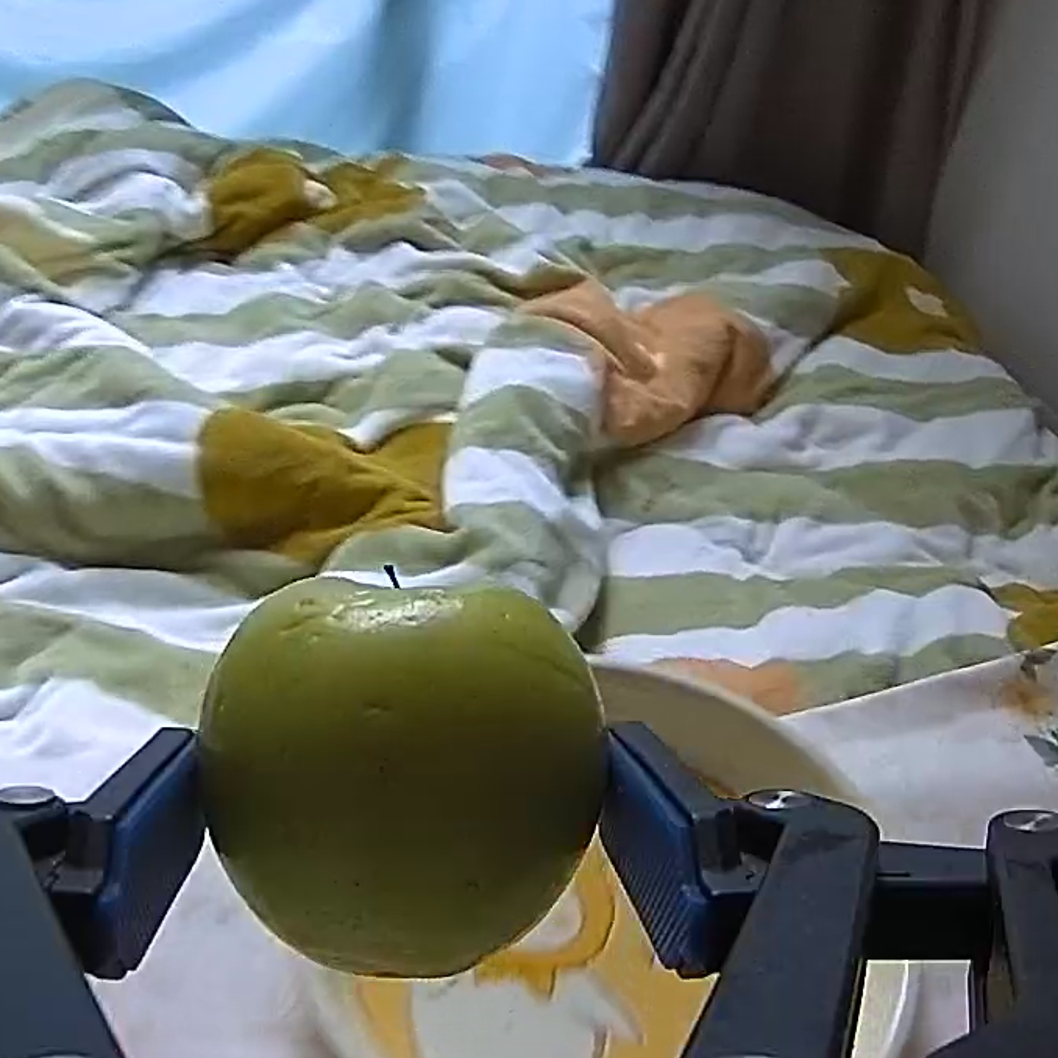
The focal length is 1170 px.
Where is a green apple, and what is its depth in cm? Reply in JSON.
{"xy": [406, 766], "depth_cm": 12.4}
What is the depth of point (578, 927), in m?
0.350
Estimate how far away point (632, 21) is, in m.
1.351
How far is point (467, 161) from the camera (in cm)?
129.3
